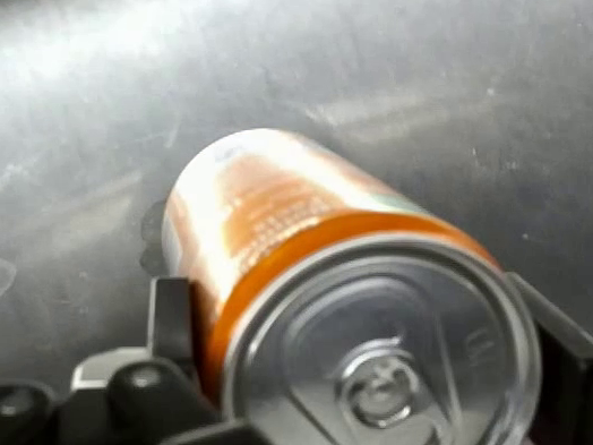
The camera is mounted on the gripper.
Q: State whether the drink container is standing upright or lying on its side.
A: Lying on its side
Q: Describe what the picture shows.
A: An orange and white can lies on a shiny grey surface between the dark jaws of a gripper.
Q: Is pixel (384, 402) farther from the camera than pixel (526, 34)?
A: No
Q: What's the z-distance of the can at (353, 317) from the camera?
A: 0.146 m or so.
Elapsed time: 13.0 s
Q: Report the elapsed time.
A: 13.0 s
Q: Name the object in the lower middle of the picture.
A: It is an orange and white drink can.
